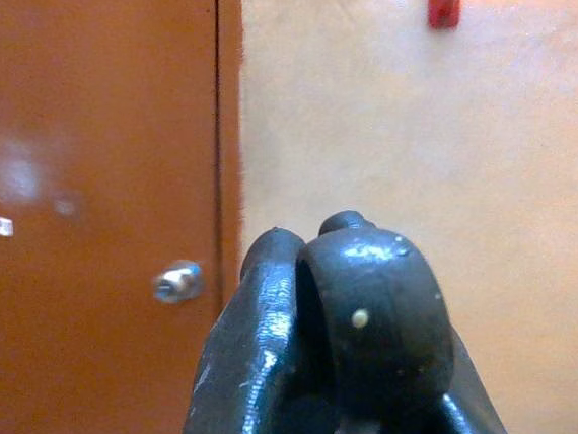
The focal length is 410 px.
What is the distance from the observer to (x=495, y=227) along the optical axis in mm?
553

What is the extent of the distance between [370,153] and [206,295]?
0.325 meters

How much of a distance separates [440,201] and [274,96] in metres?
0.276

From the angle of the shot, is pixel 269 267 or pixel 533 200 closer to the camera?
pixel 269 267

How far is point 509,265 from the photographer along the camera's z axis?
0.554 meters

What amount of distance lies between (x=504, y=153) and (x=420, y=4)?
22.8cm

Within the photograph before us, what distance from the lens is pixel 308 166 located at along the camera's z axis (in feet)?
1.950

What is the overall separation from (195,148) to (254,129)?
91mm

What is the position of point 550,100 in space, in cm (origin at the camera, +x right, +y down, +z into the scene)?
(33.6, -15.0, 52.9)

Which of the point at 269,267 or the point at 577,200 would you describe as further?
the point at 577,200

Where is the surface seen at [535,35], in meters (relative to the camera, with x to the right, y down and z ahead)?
(0.316, -0.232, 0.528)

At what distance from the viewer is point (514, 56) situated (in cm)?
53.3

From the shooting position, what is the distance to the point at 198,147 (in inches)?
23.83

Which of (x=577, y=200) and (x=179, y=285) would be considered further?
(x=179, y=285)

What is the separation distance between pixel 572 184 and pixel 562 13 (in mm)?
216

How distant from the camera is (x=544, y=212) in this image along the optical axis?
54.1cm

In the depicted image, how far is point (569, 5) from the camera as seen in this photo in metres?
0.520

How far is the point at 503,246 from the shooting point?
554 millimetres

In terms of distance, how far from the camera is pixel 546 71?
52.8 cm

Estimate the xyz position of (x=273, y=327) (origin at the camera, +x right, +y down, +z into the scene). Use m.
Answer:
(-0.002, 0.016, 0.060)

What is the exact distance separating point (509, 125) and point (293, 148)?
28.9cm
